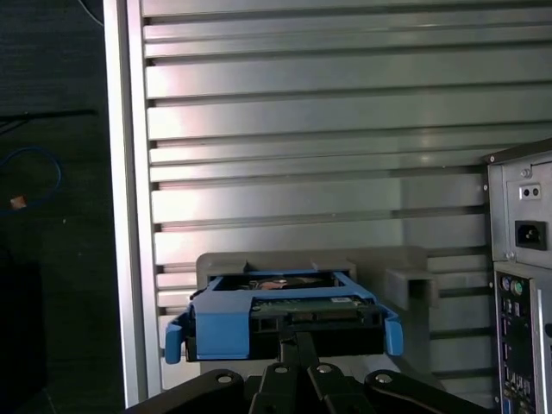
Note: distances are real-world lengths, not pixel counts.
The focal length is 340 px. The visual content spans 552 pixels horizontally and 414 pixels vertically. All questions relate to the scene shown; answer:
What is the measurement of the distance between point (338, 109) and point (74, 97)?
3.765 feet

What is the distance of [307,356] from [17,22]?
5.063ft

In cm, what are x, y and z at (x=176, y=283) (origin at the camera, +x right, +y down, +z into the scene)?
(-9.5, 6.9, 32.4)

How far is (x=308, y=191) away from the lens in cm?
32.6

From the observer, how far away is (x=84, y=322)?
1121 mm

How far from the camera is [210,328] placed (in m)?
0.166

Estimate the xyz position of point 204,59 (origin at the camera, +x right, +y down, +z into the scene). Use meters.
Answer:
(-0.069, -0.146, 0.325)

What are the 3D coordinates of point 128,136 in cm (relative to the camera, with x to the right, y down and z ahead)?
(-14.2, -7.1, 32.5)

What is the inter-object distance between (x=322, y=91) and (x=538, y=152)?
0.185 metres

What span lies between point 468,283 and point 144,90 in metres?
0.364

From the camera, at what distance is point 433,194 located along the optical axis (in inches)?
12.93

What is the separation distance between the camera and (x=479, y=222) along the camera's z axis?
328 mm

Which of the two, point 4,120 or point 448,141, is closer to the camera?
point 448,141

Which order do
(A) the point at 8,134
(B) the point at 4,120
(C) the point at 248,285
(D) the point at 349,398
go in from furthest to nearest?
(A) the point at 8,134 → (B) the point at 4,120 → (C) the point at 248,285 → (D) the point at 349,398

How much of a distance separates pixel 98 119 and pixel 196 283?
1045mm

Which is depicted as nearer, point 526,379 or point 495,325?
point 526,379

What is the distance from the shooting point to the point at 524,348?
0.928 ft

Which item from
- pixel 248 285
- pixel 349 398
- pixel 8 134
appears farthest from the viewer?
pixel 8 134

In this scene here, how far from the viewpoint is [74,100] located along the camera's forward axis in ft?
3.770

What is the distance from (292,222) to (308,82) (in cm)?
13.5

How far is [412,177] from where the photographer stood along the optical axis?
0.328 meters

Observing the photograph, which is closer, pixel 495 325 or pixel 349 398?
pixel 349 398

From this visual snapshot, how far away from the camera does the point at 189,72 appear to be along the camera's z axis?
325 millimetres
